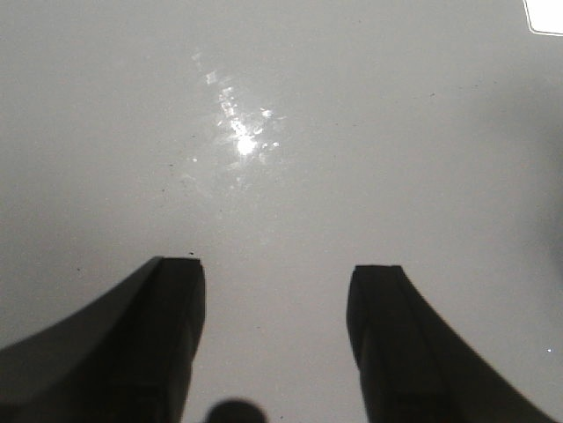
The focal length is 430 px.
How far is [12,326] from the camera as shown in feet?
0.891

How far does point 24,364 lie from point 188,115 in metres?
0.286

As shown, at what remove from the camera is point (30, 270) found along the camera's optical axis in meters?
0.286

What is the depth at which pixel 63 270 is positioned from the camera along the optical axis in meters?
0.287

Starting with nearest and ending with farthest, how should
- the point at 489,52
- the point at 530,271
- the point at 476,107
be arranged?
the point at 530,271 → the point at 476,107 → the point at 489,52

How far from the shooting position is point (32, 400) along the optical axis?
61mm

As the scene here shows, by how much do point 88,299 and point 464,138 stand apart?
0.297 meters

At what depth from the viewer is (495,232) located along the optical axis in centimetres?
31.3

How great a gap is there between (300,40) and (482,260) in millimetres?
230

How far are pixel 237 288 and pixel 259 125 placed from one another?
0.419 ft

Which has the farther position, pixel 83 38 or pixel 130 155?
pixel 83 38

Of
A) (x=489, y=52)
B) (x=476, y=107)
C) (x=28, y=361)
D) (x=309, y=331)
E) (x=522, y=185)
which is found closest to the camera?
(x=28, y=361)

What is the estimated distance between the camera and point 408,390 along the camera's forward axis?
7.2 centimetres

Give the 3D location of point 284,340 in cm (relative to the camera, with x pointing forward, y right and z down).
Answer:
(27.6, 0.1, 9.5)

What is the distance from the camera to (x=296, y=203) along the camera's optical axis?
0.314 metres

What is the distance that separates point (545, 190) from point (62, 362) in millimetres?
349

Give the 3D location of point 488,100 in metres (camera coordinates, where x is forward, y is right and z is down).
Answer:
(0.358, 0.170, -0.075)

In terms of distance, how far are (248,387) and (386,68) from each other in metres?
0.269

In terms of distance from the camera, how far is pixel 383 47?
1.235ft

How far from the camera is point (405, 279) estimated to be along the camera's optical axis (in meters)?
0.107

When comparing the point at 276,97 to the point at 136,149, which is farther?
the point at 276,97

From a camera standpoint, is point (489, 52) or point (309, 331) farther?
point (489, 52)

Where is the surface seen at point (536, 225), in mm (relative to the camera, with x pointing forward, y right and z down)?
(316, 184, 24)
